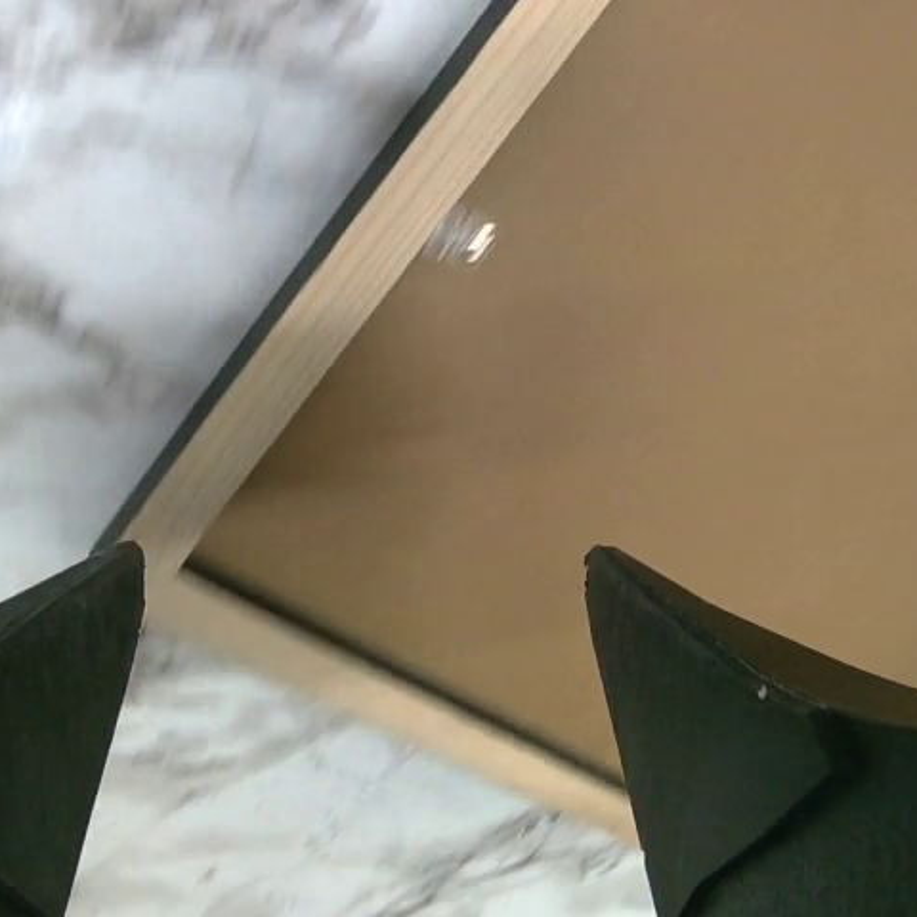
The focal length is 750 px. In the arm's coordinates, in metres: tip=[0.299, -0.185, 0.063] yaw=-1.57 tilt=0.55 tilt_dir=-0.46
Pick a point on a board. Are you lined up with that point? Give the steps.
Board: pixel (698, 344)
Going straight down, the gripper lands at: (325, 480)
Error right in the image ~ 0.101 m
Error up in the image ~ 0.030 m
Image right, in the arm's axes = (cos(yaw), sin(yaw)) = (cos(-1.57), sin(-1.57)) = (0.001, -1.000)
Image up, in the arm's axes = (-sin(yaw), cos(yaw)) = (1.000, 0.001)
Move = error right * image right + error up * image up = 0.101 * (0.001, -1.000) + 0.030 * (1.000, 0.001) = (0.030, -0.101) m
New position = tip + move = (0.299, -0.185) + (0.030, -0.101) = (0.329, -0.286) m
Distance to move = sqrt(0.030**2 + (-0.101)**2) = 0.105 m
Lined up (within 0.02 m)? 0.105 >= 0.02, so no
